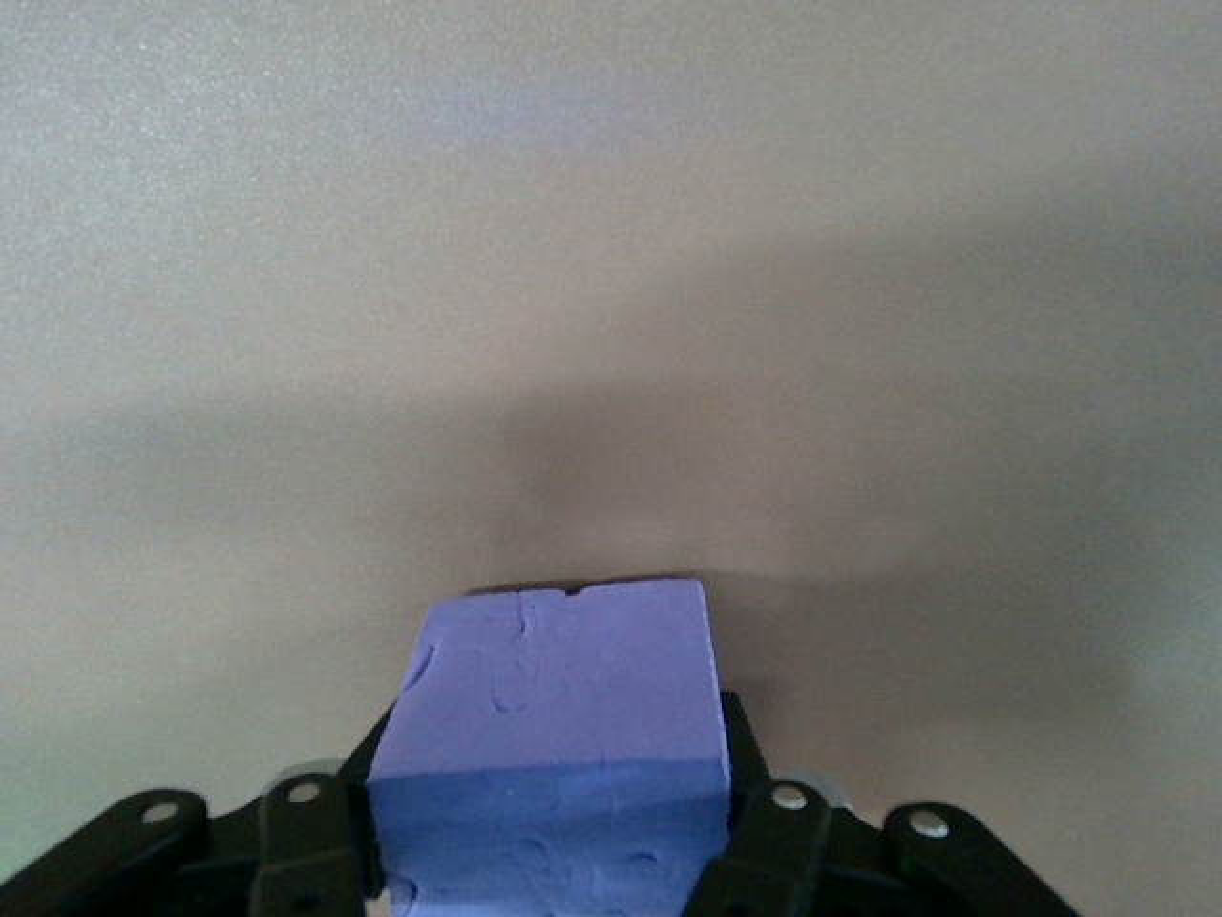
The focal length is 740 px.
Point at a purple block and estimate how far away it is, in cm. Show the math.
Pixel: (548, 778)
Edges: (379, 747), (724, 747)
Size in the image = 724 - 379 = 345 px
Real size ≈ 5.5 cm
Depth = focal length × real size / size in the image = 740 × 5.5 / 345 = 11.8 cm
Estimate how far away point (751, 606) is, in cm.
16.9
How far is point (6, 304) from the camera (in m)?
0.149
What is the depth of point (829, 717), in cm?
17.9
